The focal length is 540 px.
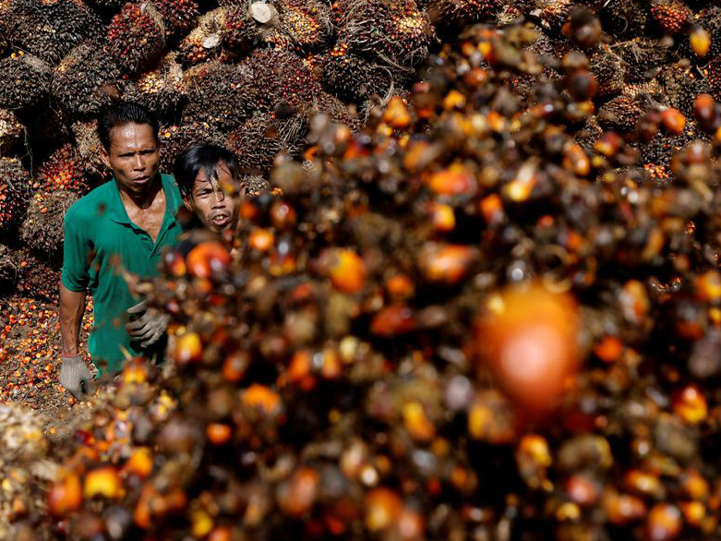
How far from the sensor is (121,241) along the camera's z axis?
7.86 ft

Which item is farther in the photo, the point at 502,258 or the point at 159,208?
the point at 159,208

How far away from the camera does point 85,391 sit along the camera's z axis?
2.57 meters

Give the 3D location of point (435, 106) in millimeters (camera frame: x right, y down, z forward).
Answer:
(143, -316, 1051)

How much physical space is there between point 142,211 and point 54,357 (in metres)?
2.39

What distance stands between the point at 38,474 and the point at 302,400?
0.66m

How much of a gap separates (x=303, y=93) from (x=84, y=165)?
187 centimetres

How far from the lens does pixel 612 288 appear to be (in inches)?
32.2

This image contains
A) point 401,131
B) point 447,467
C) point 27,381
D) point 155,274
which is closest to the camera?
point 447,467

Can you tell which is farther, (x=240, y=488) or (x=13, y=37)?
(x=13, y=37)

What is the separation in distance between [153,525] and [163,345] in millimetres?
1596

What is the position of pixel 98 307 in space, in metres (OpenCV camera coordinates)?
(-1.27, 0.18, 2.56)

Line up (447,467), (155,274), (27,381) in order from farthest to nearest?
1. (27,381)
2. (155,274)
3. (447,467)

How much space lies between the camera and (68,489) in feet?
2.83

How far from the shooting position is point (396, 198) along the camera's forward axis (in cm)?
86

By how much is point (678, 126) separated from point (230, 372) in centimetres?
100

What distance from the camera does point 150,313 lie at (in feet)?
6.73

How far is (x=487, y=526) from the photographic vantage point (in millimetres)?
758

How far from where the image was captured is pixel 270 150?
4008 millimetres

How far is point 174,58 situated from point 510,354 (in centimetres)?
429

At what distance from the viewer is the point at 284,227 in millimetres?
939

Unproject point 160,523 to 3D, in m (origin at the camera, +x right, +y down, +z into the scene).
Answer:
(-0.29, 0.37, 0.77)

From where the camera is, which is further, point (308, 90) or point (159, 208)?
point (308, 90)
